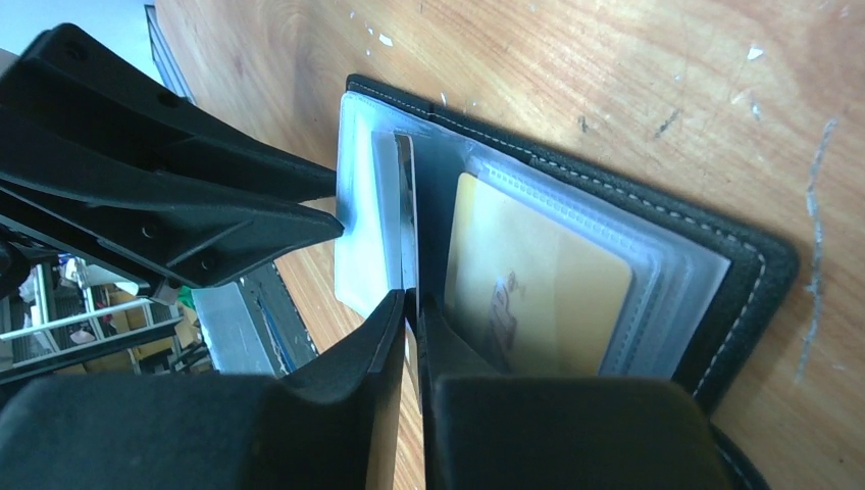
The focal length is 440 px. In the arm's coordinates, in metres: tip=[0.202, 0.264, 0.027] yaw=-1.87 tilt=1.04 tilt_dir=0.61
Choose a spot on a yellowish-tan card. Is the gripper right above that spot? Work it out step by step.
Yellowish-tan card: pixel (536, 283)
Spot straight below the gripper: (411, 300)
Gap right in the picture ≈ 0.047 m
Gap up in the picture ≈ 0.021 m
Picture right, in the arm's axes = (cos(yaw), sin(yaw)) = (cos(-1.87), sin(-1.87)) = (-0.295, -0.956)
Picture up, in the arm's axes = (-sin(yaw), cos(yaw)) = (0.956, -0.295)
Move = gap right × picture right + gap up × picture up = 0.047 × (-0.295, -0.956) + 0.021 × (0.956, -0.295) = (0.006, -0.051) m
New position = tip + move = (0.202, 0.264) + (0.006, -0.051) = (0.208, 0.213) m
Length of the move = √(0.006² + (-0.051)²) = 0.051 m
Lined up (within 0.02 m)? 0.051 ≥ 0.02, so no
